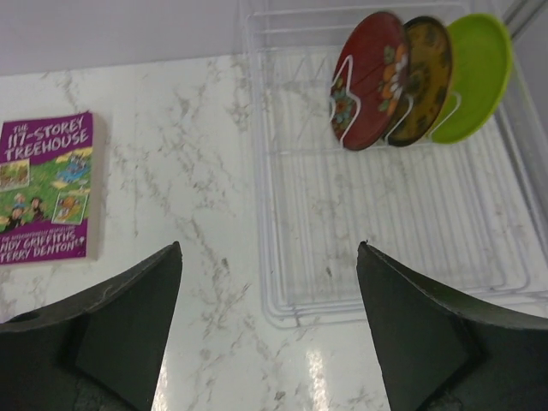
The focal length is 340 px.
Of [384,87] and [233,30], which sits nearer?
[384,87]

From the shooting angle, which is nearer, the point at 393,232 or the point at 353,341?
the point at 353,341

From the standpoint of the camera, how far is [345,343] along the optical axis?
0.39 m

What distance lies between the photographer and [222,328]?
0.39 metres

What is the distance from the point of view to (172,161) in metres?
0.46

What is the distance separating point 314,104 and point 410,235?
228 millimetres

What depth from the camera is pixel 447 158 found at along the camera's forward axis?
464 millimetres

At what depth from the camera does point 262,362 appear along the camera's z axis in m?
0.38

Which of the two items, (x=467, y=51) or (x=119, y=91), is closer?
(x=467, y=51)

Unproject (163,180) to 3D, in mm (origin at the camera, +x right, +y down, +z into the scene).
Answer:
(-146, -35, 450)

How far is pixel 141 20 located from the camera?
0.44 m

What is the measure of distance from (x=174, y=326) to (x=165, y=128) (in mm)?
267

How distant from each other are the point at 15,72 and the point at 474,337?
0.65 m

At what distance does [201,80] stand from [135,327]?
46.3 centimetres

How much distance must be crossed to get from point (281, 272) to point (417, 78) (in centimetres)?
29.2

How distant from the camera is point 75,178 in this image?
420 mm

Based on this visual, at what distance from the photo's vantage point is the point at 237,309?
400 millimetres

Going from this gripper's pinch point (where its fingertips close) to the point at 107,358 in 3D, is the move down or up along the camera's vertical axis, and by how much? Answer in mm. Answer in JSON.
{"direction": "down", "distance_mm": 18}

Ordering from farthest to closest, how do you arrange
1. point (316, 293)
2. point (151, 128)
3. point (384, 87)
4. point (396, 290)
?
1. point (151, 128)
2. point (316, 293)
3. point (384, 87)
4. point (396, 290)

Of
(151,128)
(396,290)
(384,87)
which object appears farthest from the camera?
(151,128)

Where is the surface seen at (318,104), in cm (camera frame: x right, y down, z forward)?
(6.8, -14.8, 48.8)

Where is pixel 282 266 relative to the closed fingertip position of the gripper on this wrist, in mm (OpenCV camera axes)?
(14, 54, 268)

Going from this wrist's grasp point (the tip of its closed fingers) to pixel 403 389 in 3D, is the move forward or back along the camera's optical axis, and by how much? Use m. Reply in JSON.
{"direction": "back", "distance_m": 0.051}

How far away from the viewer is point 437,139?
431 millimetres

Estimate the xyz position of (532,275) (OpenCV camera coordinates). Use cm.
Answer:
(32.7, 8.7, 41.7)

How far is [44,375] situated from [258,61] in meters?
0.52

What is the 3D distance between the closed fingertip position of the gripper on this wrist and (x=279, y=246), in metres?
0.28
